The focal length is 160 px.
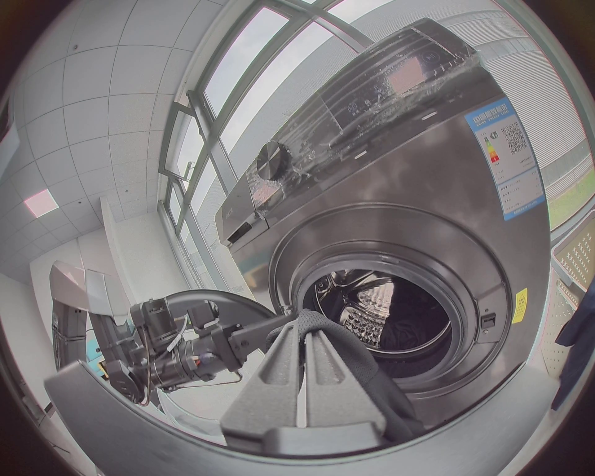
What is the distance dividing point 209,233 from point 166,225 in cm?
194.7

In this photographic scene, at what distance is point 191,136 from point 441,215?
2.607m

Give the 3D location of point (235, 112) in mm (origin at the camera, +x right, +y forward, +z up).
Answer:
(-591, 1199, 1157)

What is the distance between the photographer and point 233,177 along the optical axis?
1402mm

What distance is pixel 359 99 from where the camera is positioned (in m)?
0.131

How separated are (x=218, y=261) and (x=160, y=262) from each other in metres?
1.860

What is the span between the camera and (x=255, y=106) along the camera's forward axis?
3.503ft

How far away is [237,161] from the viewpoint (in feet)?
4.524

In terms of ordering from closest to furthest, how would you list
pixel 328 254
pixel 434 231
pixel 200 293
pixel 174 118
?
pixel 434 231, pixel 328 254, pixel 200 293, pixel 174 118

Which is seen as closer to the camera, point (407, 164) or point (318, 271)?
point (407, 164)

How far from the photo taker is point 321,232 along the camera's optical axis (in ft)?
0.773

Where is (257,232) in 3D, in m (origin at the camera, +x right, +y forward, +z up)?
(-0.082, 0.310, 0.008)

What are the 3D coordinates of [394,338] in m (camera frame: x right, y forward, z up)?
(0.280, 0.383, -0.300)

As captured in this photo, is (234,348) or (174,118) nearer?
(234,348)

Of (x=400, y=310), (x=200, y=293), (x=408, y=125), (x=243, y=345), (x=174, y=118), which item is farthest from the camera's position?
(x=174, y=118)

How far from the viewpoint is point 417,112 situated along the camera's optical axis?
0.107 metres

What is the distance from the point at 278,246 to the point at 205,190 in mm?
2064

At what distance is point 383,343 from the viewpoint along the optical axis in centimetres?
38.9

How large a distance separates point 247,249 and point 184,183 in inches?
108.87

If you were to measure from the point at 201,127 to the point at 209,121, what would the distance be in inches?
5.24

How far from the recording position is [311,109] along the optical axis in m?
0.170

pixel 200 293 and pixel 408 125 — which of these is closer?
pixel 408 125

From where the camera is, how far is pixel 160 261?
2.779 meters
